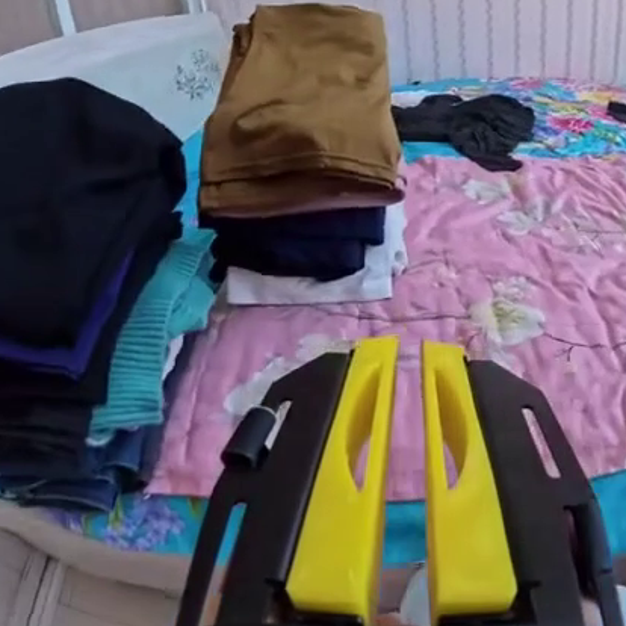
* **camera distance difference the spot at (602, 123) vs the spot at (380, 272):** 51.8 cm.
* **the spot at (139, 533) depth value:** 44.6 cm.
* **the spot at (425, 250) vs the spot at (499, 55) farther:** The spot at (499, 55).
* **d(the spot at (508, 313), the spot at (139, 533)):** 52.7 cm.
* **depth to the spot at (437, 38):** 170.1 cm.
